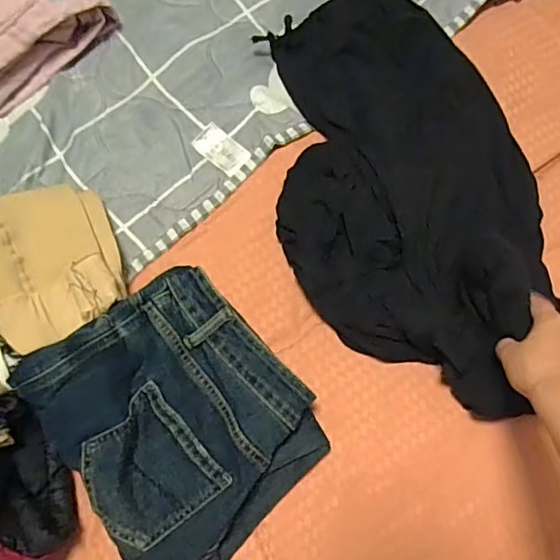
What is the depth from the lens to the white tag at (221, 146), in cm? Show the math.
Edge pixels: (200, 132), (242, 166)
Physical size parallel to the image plane: about 6.8 cm
Size in pixels = sqrt((242 - 200)^2 + (166 - 132)^2) = 54 px
Focal length: about 540 px
Depth = focal length * physical size / size in pixels = 540 * 6.8 / 54 = 68.0 cm
